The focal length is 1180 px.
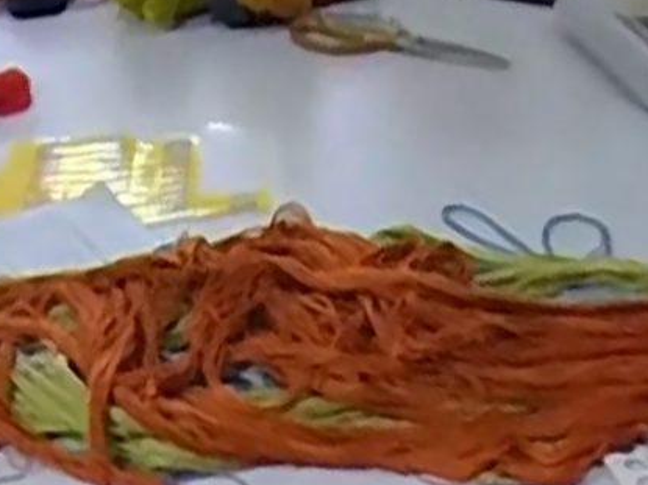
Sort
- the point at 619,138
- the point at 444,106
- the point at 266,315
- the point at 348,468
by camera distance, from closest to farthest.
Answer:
the point at 348,468 < the point at 266,315 < the point at 619,138 < the point at 444,106

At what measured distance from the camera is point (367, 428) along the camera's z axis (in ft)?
1.961

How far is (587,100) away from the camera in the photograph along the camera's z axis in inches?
39.89

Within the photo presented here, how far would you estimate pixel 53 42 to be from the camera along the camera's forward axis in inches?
47.59

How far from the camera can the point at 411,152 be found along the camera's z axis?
116.1 cm

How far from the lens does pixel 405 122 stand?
113.8 cm

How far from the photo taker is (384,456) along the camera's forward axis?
58.3 centimetres

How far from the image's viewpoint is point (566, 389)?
0.597 metres

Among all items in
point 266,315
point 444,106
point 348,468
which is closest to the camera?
point 348,468

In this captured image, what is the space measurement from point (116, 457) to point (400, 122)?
0.612m

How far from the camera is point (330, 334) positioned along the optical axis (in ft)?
2.081

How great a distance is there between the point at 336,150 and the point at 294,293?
495 mm

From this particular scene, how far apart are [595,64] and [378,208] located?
299mm

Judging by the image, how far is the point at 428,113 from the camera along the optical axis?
1.116 metres

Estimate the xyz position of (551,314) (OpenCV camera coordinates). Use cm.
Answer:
(12.6, 4.0, 64.4)

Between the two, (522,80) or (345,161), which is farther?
(345,161)

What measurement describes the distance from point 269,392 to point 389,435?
73 mm

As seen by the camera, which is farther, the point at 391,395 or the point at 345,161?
the point at 345,161

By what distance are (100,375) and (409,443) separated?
163mm

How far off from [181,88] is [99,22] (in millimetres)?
103

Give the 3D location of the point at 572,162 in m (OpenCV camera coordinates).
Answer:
(0.226, -0.073, 1.064)

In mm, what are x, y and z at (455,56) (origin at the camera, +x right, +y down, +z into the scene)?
(117, -166, 1050)

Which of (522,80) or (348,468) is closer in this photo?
(348,468)
